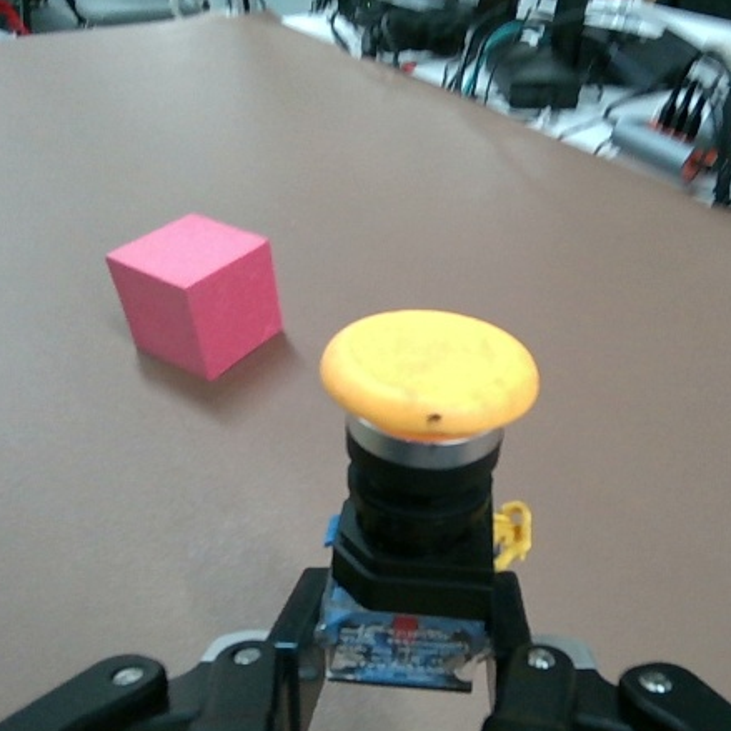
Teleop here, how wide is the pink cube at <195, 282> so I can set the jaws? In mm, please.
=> 82 mm
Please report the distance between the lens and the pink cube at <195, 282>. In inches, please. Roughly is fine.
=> 12 in
